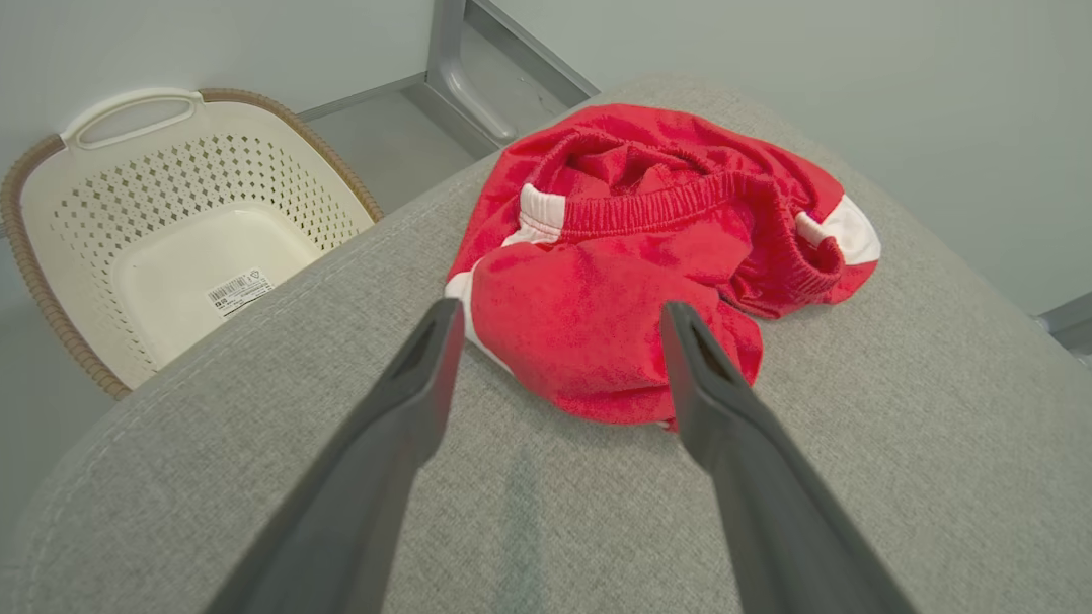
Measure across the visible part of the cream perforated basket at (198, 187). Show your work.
Real span ~ 26.5 cm
Edge pixels: (36, 300), (298, 119)
Span in the image = sqrt((298 - 36)**2 + (300 - 119)**2) = 318 px
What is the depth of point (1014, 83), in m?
0.482
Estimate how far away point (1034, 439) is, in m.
0.259
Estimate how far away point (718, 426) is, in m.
0.078
